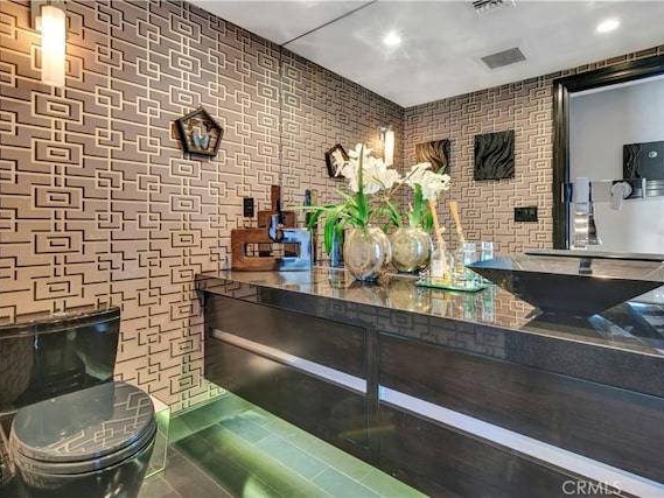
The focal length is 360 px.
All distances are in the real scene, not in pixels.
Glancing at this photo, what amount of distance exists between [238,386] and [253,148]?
132cm

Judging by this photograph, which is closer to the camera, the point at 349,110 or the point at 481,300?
the point at 481,300

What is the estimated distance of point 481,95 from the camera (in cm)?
179

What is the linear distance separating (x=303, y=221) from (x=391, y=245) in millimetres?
839

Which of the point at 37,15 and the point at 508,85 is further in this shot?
the point at 508,85

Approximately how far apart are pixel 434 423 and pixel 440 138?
1.42m

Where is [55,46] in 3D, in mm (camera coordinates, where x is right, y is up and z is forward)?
(-1025, 754, 1366)

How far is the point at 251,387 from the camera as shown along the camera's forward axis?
164cm

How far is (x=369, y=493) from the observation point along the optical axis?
1.47 m

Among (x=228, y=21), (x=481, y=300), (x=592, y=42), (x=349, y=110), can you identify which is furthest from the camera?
(x=349, y=110)

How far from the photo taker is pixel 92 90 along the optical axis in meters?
1.54

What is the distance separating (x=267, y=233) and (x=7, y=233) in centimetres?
109

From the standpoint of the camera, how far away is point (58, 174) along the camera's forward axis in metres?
1.46

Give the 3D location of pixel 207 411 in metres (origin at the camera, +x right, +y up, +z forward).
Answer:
(-0.68, -0.88, 1.98)

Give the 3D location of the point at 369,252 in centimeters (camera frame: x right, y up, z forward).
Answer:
(16, -2, 154)

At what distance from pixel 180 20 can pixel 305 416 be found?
196 cm

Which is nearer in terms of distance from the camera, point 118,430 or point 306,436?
point 118,430

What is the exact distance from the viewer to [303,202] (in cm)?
236

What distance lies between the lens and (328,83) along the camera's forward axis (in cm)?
233

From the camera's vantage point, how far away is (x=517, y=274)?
936mm

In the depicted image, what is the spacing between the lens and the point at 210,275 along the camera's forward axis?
185 cm

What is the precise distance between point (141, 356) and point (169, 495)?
600 mm

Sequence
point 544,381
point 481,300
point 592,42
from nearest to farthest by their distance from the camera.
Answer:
point 544,381 → point 481,300 → point 592,42
